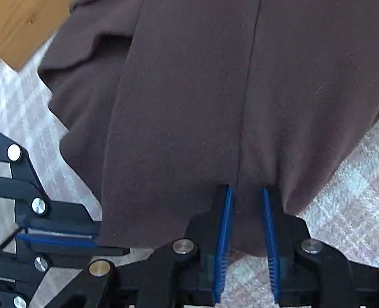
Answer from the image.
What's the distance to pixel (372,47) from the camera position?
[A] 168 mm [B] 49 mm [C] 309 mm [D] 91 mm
D
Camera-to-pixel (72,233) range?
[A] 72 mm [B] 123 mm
B
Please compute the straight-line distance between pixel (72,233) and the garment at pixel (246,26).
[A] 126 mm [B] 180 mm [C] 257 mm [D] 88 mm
A
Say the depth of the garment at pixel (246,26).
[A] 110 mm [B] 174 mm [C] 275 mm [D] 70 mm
A
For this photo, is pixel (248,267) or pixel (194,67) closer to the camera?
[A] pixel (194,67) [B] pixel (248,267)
A
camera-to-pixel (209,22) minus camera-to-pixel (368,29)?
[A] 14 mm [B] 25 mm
B
